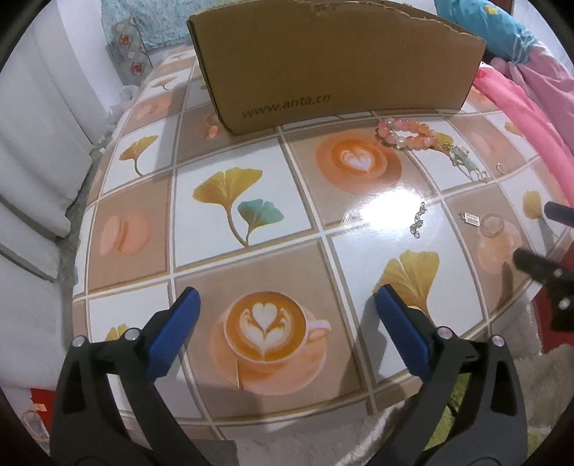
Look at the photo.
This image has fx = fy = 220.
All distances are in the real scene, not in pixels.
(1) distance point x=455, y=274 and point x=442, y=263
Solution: 13 mm
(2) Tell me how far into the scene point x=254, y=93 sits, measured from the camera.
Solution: 144 mm
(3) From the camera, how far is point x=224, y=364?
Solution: 99 mm
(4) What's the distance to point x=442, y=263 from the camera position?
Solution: 114 mm
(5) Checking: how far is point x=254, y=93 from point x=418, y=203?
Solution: 145 mm
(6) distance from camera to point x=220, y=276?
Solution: 121 mm
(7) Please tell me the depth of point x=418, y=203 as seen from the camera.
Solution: 134 mm
